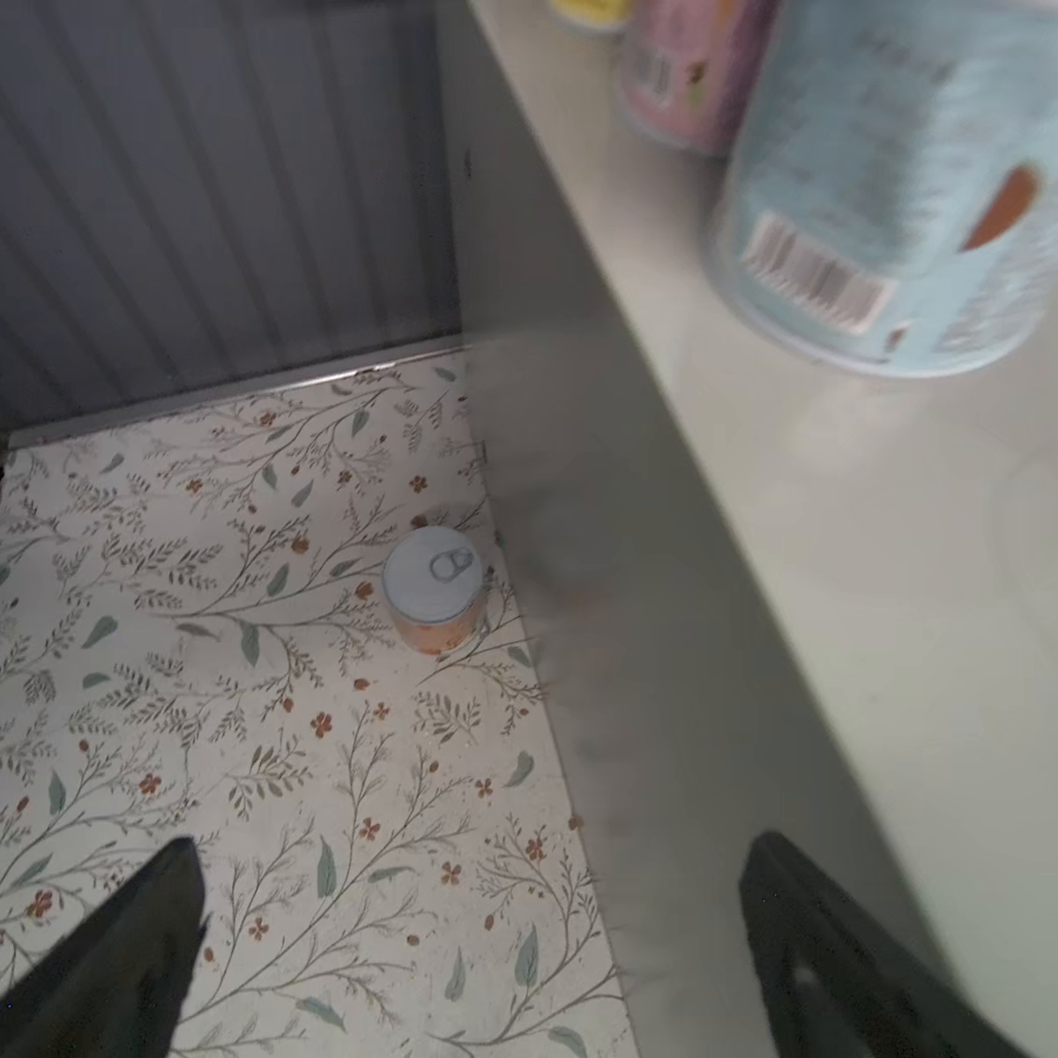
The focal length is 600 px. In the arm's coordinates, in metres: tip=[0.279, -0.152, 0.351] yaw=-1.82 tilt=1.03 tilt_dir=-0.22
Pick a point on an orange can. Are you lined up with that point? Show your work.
Orange can: pixel (438, 592)
Where the gripper would land if it went straight down: (500, 918)
Gap right in the image ≈ -0.036 m
Gap up in the image ≈ 0.188 m
Image right, in the arm's axes = (cos(yaw), sin(yaw)) = (cos(-1.82), sin(-1.82)) = (-0.247, -0.969)
Image up, in the arm's axes = (-sin(yaw), cos(yaw)) = (0.969, -0.247)
Move = gap right × image right + gap up × image up = -0.036 × (-0.247, -0.969) + 0.188 × (0.969, -0.247) = (0.191, -0.012) m
Goal = tip + move = (0.279, -0.152) + (0.191, -0.012) = (0.470, -0.164) m
Distance to move = √(0.191² + (-0.012)²) = 0.191 m
Lined up (within 0.02 m)? 0.191 ≥ 0.02, so no
